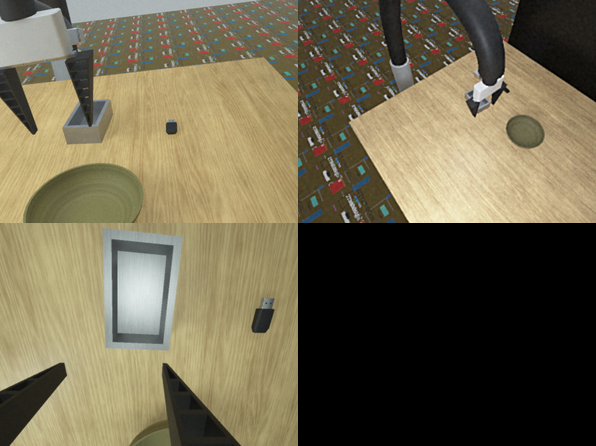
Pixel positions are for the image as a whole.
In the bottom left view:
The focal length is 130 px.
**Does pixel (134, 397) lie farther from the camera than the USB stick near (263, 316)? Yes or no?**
Yes

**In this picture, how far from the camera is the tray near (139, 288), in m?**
0.14

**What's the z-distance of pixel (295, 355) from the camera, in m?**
0.18

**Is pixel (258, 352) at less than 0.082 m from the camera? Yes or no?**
No

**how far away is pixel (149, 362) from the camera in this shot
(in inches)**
7

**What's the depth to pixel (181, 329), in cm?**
16

